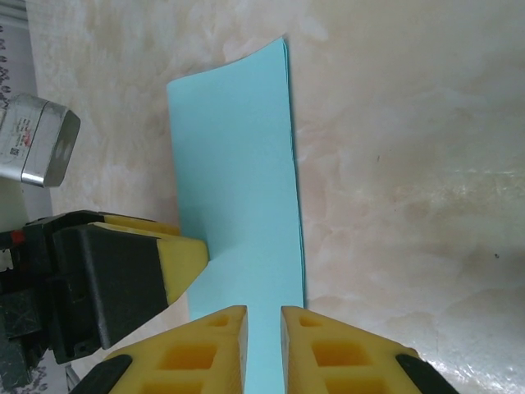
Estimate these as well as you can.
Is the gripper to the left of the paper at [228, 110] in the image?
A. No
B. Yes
A.
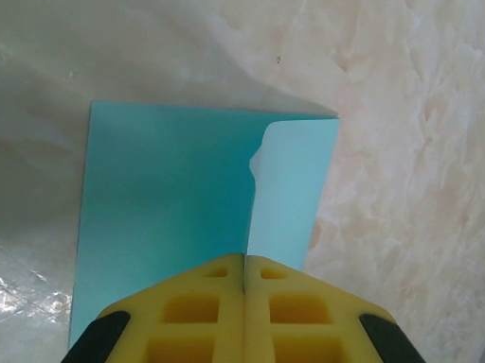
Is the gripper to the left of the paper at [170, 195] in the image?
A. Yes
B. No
B.
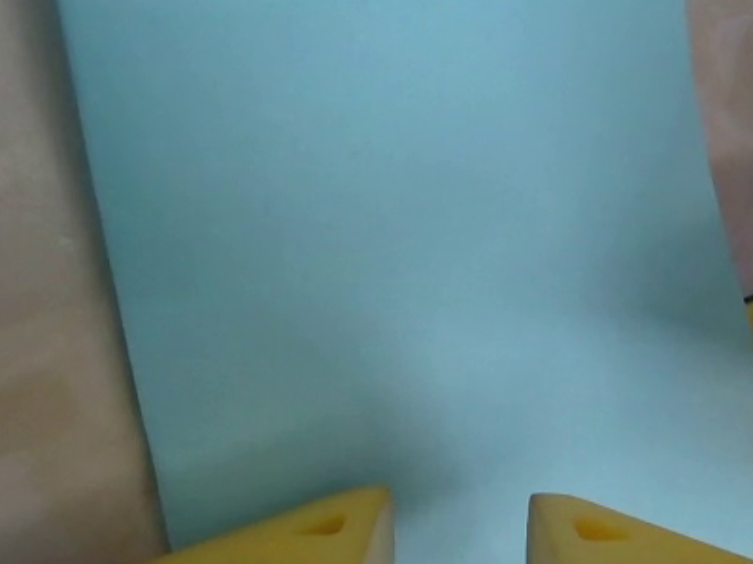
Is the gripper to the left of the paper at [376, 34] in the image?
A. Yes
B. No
B.
